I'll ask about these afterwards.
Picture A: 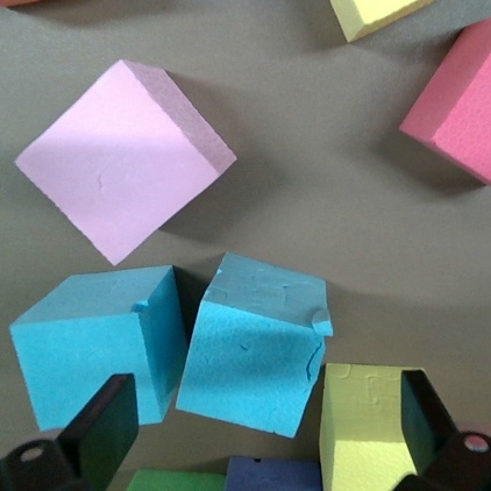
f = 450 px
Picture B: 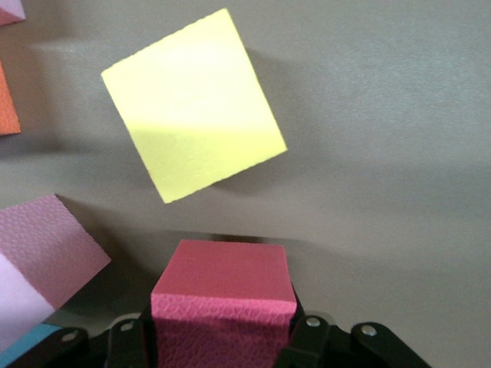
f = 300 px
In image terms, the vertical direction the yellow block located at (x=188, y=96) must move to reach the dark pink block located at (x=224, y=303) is down.
